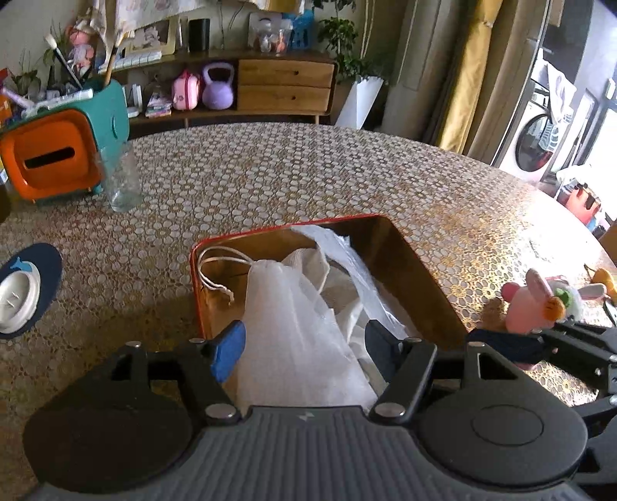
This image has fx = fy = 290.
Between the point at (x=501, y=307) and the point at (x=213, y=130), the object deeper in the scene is the point at (x=213, y=130).
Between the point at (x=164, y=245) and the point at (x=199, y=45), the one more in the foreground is the point at (x=164, y=245).
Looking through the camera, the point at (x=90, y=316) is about 22 centimetres away.
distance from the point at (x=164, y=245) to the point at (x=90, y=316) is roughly 11 centimetres
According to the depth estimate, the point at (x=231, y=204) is 35 centimetres from the camera.
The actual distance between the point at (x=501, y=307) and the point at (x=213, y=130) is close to 55 centimetres.
